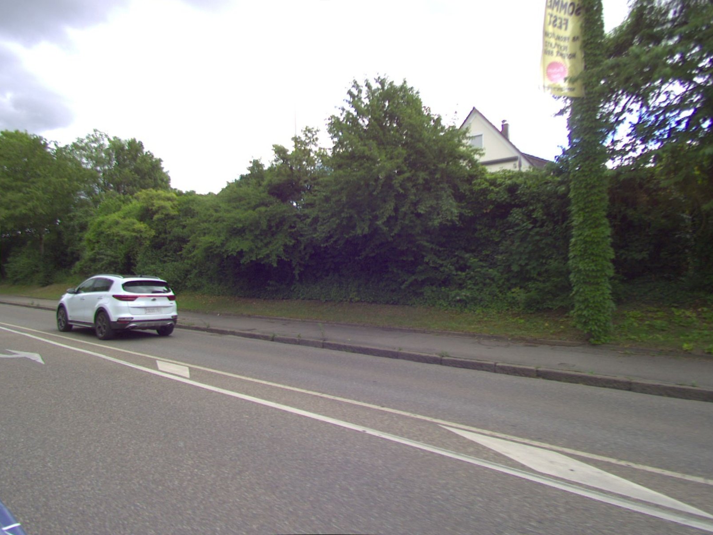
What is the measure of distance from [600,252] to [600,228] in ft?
1.57

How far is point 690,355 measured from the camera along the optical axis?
26.6ft

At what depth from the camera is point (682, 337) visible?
29.2 feet

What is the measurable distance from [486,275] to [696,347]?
512 centimetres

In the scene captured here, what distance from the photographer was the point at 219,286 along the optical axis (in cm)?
2042

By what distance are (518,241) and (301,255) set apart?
8.16 meters

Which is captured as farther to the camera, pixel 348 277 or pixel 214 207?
pixel 214 207

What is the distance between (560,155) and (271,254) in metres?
9.77

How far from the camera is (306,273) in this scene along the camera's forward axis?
18.0 metres

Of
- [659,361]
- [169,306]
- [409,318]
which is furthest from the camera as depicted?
[409,318]

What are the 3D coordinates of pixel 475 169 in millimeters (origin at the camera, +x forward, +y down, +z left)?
(13189, -2776, -3435)

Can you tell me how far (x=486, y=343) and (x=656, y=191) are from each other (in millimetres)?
5922

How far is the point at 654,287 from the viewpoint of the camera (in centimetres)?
1088

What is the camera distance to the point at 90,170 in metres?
40.1

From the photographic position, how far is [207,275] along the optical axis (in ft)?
69.2

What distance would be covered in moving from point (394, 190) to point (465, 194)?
2.69 m

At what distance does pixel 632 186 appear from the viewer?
11607mm

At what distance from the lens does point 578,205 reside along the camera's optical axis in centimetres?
1126

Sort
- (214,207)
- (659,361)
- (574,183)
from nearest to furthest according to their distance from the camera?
(659,361) < (574,183) < (214,207)

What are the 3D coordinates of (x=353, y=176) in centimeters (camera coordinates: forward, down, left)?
(1153, -229, 9)

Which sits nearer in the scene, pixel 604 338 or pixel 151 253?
pixel 604 338

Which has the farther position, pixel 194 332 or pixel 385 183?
pixel 385 183

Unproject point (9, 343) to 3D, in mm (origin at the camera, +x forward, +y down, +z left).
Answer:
(9455, 1655, 7764)
